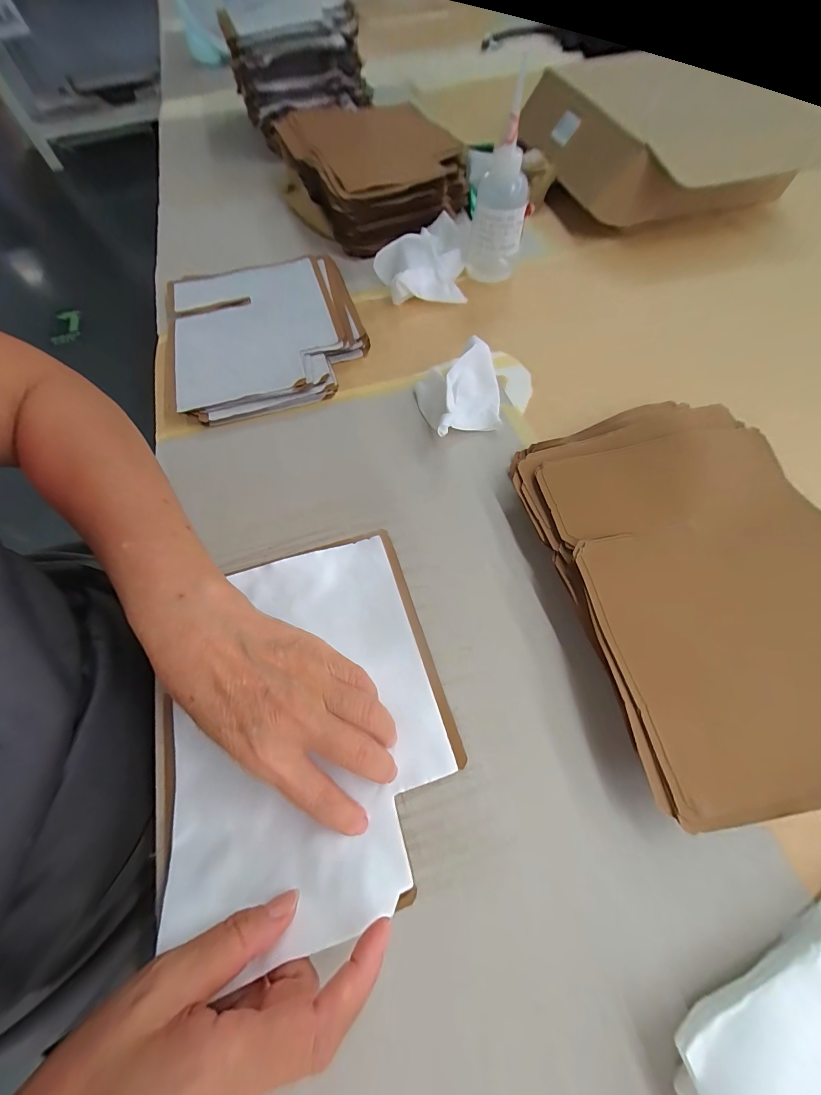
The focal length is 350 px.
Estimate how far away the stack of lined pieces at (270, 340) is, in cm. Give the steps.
Opposite edges: (174, 372), (368, 336)
Actual size ≈ 23.9 cm
Apparent size = √((368 − 174)² + (372 − 336)²) = 197 px
Distance = focal length × actual size ÷ apparent size = 350 × 23.9 ÷ 197 = 42.5 cm
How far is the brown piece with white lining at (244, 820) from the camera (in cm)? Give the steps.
Opposite edges: (306, 553), (306, 959)
Actual size ≈ 28.1 cm
Apparent size = 959 − 553 = 406 px
Distance = focal length × actual size ÷ apparent size = 350 × 28.1 ÷ 406 = 24.2 cm
